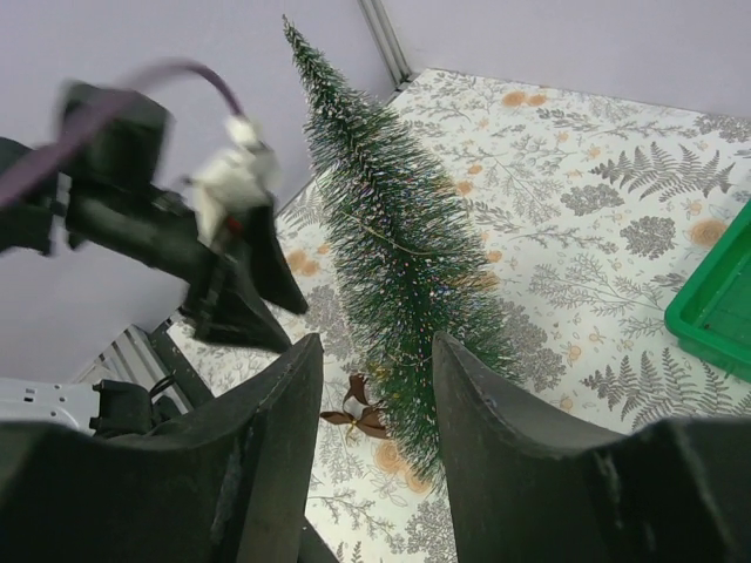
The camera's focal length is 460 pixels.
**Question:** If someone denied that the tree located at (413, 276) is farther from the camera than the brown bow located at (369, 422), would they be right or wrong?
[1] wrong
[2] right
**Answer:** 2

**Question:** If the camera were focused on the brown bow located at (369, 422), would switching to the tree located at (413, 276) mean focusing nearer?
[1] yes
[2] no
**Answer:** 1

